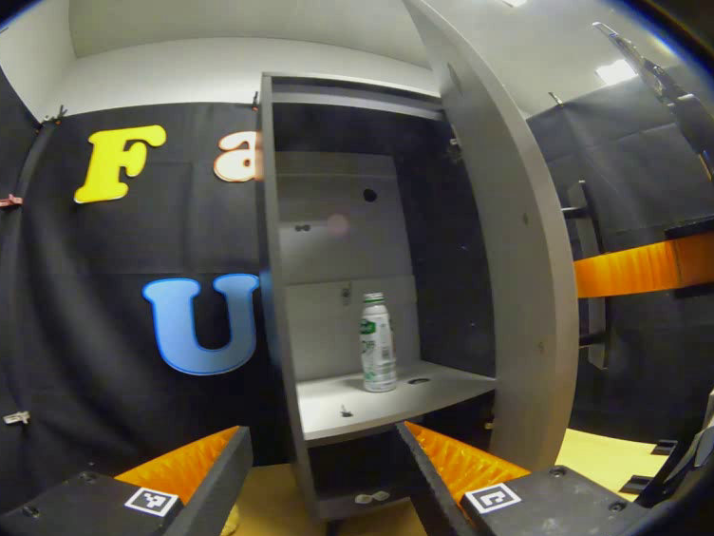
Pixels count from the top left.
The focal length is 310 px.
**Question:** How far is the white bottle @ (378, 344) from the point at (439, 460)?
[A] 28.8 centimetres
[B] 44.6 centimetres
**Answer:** B

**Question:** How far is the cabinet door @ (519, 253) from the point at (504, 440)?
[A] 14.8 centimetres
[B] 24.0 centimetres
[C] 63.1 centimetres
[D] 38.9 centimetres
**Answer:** D

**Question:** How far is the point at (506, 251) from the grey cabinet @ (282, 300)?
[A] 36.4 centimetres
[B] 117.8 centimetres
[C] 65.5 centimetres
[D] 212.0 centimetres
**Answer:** A

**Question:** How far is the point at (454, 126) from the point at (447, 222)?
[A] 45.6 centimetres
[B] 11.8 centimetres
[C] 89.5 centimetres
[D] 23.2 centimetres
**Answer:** D

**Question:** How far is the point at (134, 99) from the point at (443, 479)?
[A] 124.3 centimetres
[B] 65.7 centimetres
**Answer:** A

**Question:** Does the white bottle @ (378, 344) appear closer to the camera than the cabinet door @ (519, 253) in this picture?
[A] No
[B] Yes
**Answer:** A

